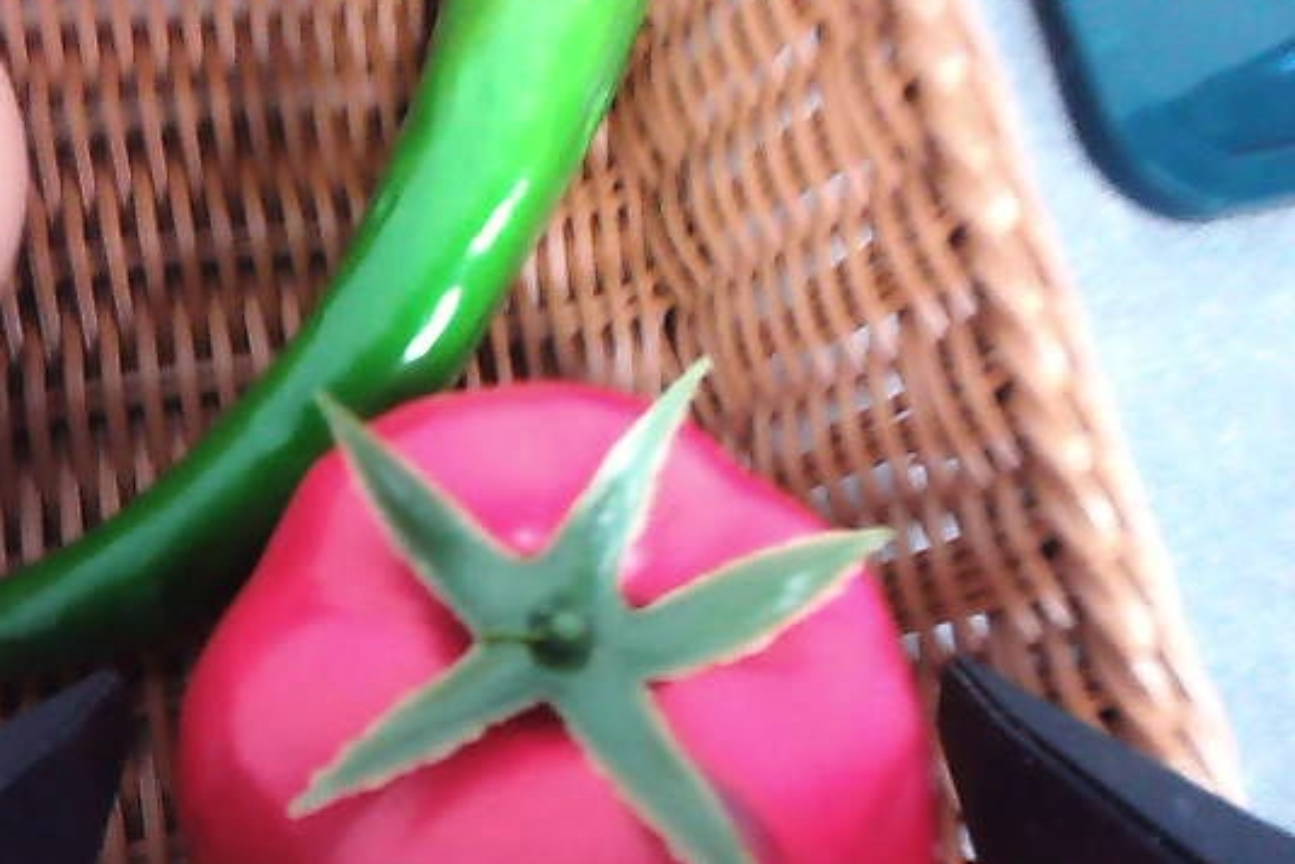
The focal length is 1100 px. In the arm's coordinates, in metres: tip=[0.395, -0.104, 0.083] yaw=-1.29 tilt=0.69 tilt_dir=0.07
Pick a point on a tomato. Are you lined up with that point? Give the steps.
Tomato: at (555, 756)
Spot straight below the gripper: (548, 696)
Gap right in the image ≈ -0.004 m
Gap up in the image ≈ -0.007 m
Image right, in the arm's axes = (cos(yaw), sin(yaw)) = (cos(-1.29), sin(-1.29)) = (0.277, -0.961)
Image up, in the arm's axes = (-sin(yaw), cos(yaw)) = (0.961, 0.277)
Move = gap right · image right + gap up · image up = -0.004 · (0.277, -0.961) + (-0.007) · (0.961, 0.277) = (-0.008, 0.002) m
Target = tip + move = (0.395, -0.104) + (-0.008, 0.002) = (0.387, -0.102) m
Distance to move = √((-0.008)² + 0.002²) = 0.008 m
Lined up (within 0.02 m)? 0.008 < 0.02, so yes
